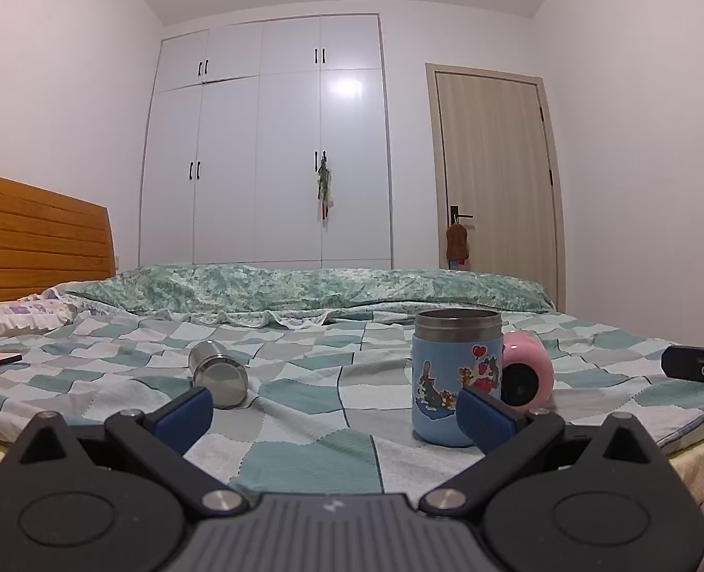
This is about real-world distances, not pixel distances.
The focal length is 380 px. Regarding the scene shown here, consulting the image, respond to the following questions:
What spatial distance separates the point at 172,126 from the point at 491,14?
267.1cm

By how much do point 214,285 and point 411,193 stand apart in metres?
1.520

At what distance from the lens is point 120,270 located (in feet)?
7.163

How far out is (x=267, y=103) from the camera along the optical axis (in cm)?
240.5

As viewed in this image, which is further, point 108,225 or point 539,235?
point 539,235

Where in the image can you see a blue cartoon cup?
(456, 379)

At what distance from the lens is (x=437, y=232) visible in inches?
95.03

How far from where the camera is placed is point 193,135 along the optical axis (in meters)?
2.409

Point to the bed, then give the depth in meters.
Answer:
(297,445), 0.304 meters

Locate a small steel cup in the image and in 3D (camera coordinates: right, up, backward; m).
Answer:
(218, 373), at (-0.152, -0.100, -0.411)

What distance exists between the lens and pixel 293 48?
7.873ft

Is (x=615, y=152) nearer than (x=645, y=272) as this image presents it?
No

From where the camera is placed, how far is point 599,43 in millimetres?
1625

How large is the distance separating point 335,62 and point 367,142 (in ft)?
2.237

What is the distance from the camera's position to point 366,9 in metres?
2.398

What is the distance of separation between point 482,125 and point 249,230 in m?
1.759

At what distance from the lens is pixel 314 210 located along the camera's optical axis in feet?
7.909

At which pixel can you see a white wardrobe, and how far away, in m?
(266, 148), 2.408 m

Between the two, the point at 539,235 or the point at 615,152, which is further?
the point at 539,235

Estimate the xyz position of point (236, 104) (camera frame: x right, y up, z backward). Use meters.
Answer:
(-0.802, 1.289, -2.405)

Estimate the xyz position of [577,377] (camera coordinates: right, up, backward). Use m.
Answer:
(0.320, -0.127, -0.464)

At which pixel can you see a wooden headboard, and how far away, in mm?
[15, 235], 1146 mm
